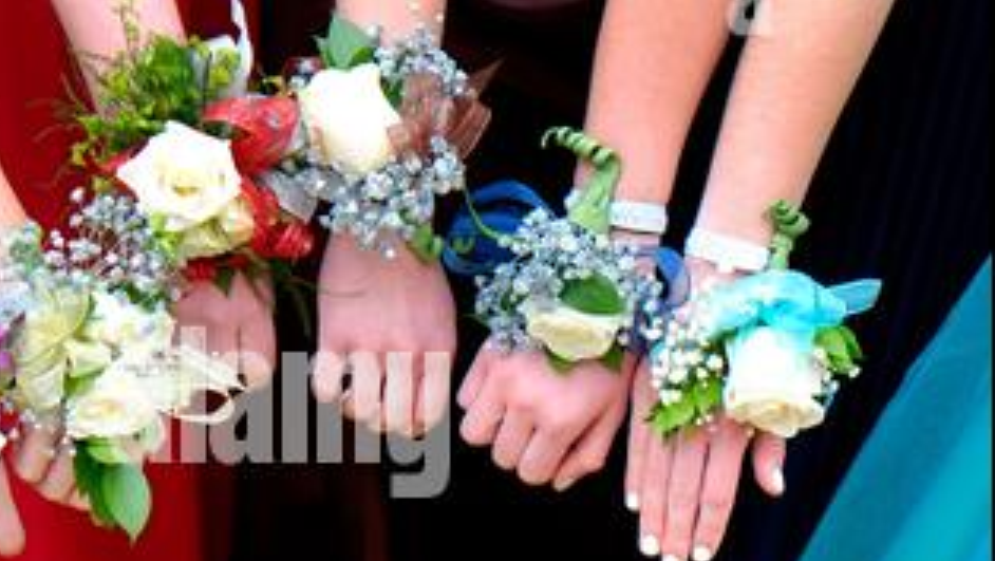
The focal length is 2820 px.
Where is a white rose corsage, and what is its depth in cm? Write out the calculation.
Pixel: (102, 350)
Endpoints: (74, 198), (144, 527)
Apparent size = sqrt((144 - 74)^2 + (527 - 198)^2) = 336 px
Physical size ≈ 15.8 cm
Depth = focal length * physical size / apparent size = 2820 * 15.8 / 336 = 132.6 cm
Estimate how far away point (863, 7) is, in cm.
132.5
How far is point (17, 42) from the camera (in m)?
1.48
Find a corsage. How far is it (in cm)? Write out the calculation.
Pixel: (762, 347)
Endpoints: (651, 419), (873, 280)
Apparent size = sqrt((873 - 651)^2 + (419 - 280)^2) = 262 px
Physical size ≈ 12.3 cm
Depth = focal length * physical size / apparent size = 2820 * 12.3 / 262 = 132.4 cm
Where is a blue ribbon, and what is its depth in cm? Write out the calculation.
Pixel: (787, 302)
Endpoints: (711, 305), (876, 299)
Apparent size = sqrt((876 - 711)^2 + (305 - 299)^2) = 165 px
Physical size ≈ 7.7 cm
Depth = focal length * physical size / apparent size = 2820 * 7.7 / 165 = 131.6 cm
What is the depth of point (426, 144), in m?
1.36
